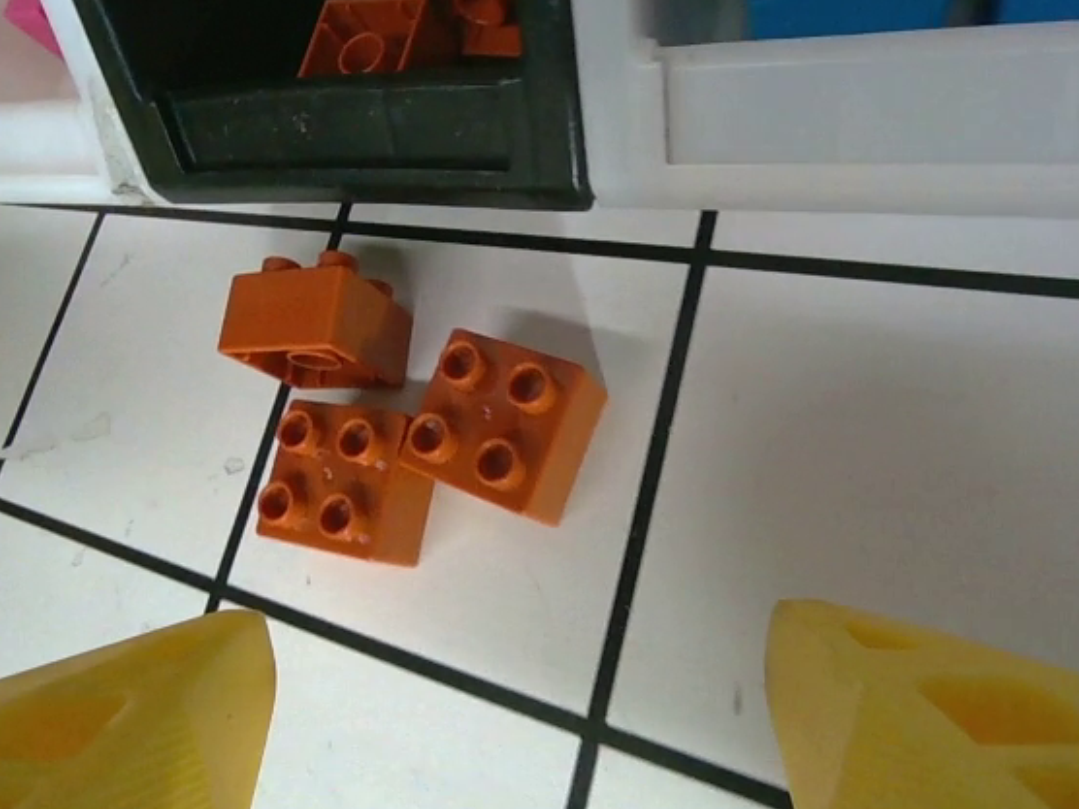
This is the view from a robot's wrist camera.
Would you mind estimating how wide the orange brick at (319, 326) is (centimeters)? Around 4 cm.
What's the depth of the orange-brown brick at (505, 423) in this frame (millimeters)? Around 153 mm.
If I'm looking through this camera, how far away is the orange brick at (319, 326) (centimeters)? Around 16 cm.
